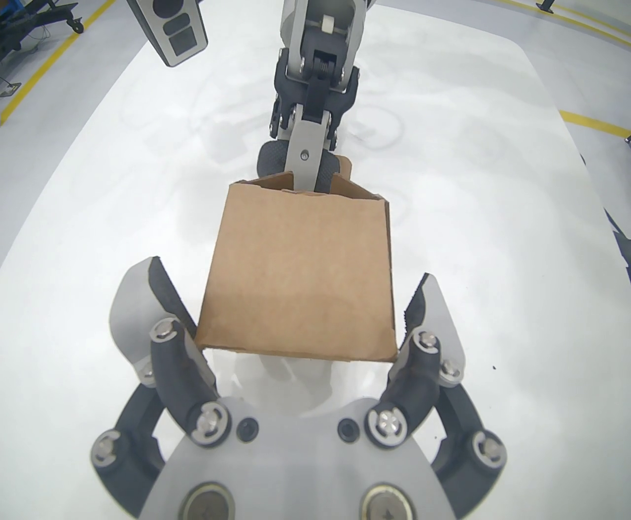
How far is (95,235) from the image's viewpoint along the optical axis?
192mm

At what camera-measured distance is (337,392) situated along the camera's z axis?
0.524 feet

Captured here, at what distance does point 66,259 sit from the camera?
0.183 meters

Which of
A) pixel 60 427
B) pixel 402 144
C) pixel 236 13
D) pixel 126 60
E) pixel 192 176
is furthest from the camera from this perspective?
pixel 126 60

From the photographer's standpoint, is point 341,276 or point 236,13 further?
point 236,13

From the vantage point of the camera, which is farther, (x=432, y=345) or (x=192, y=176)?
(x=192, y=176)

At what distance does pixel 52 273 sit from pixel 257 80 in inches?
11.43

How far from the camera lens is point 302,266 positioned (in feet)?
0.335

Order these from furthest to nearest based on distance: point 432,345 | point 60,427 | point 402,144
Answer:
point 402,144
point 60,427
point 432,345

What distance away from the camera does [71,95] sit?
116.4cm

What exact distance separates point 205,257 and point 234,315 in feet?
0.369

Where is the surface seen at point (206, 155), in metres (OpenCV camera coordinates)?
(-0.094, -0.107, 0.230)

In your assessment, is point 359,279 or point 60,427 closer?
point 359,279

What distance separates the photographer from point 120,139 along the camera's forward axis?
233mm

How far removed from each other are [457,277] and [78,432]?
0.985 feet

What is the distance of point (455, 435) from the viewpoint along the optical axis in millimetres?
71

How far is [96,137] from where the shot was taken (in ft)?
0.762

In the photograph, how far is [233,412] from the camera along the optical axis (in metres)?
0.061

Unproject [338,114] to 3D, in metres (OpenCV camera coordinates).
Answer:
(0.023, -0.094, 0.146)

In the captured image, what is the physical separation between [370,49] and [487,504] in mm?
497

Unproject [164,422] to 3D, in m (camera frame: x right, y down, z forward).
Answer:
(-0.087, 0.101, 0.144)

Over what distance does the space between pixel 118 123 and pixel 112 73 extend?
1622mm

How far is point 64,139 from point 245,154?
4.726ft
